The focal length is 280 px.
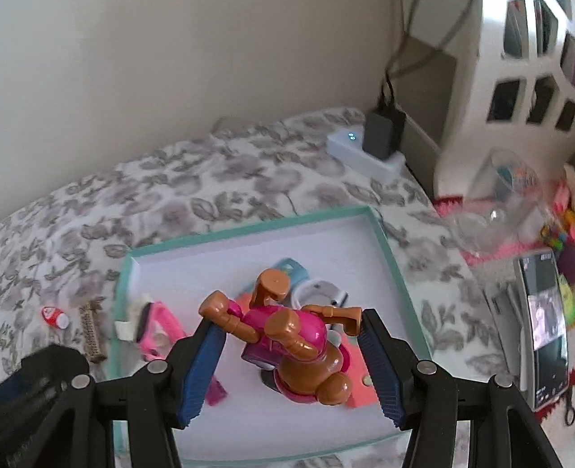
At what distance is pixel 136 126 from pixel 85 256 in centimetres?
28.0

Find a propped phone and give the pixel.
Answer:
(544,323)

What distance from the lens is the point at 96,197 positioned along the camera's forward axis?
16.80 inches

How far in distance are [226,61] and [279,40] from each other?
10.5 cm

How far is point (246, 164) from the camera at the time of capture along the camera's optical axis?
417 mm

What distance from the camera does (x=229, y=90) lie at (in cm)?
46.6

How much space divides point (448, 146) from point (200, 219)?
1.117ft

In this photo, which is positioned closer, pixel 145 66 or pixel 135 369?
pixel 135 369

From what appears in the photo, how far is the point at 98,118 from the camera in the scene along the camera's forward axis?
1.409ft

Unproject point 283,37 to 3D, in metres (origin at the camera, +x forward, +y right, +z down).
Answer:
(0.411, -0.007, -0.357)

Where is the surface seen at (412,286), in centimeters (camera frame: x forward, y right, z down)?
(26.8, 13.2, 5.5)

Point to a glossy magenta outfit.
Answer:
(311, 327)

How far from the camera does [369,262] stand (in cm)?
28.9

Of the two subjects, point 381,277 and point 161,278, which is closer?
point 381,277

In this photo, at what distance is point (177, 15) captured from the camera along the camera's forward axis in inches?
13.32

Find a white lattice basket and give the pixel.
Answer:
[522,58]

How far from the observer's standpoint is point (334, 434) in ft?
0.613

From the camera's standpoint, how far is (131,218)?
365 mm

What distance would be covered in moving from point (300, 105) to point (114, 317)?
1.605 ft
